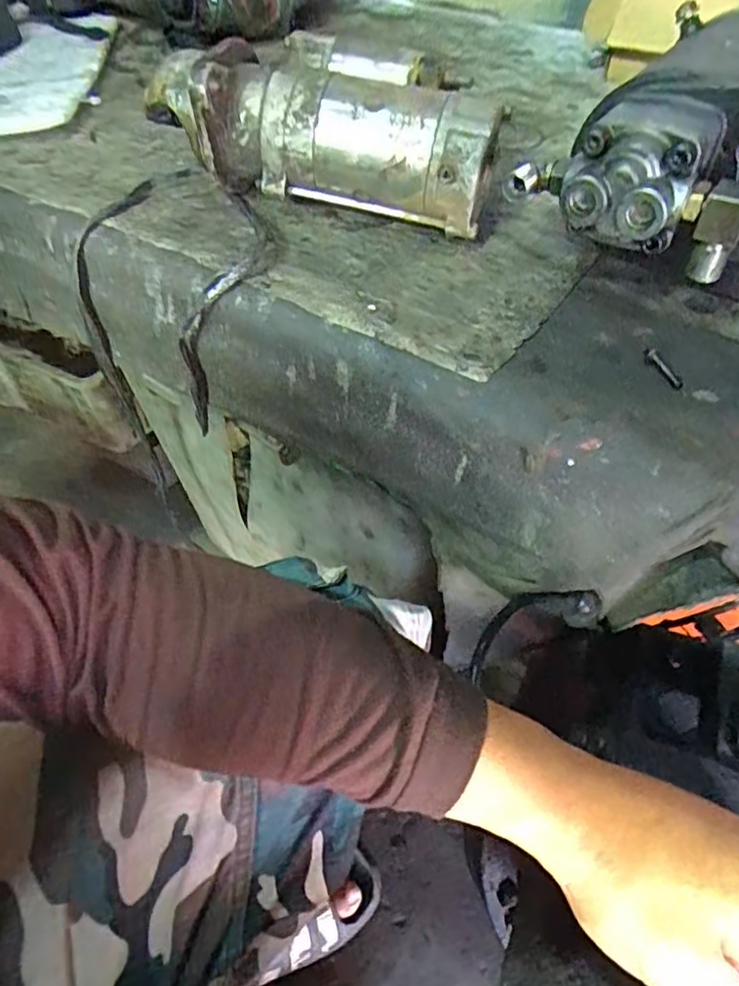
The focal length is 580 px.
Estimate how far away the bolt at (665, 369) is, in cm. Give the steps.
Endpoints: (645, 349), (682, 387)
True span: about 3.1 cm
Apparent span = sqrt((682 - 645)^2 + (387 - 349)^2) = 53 px
Depth = focal length * true span / apparent span = 580 * 3.1 / 53 = 33.9 cm
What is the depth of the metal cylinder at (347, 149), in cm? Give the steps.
Endpoints: (147, 86), (493, 162)
True span: about 26.3 cm
Apparent span = sqrt((493 - 147)^2 + (162 - 86)^2) = 354 px
Depth = focal length * true span / apparent span = 580 * 26.3 / 354 = 43.1 cm
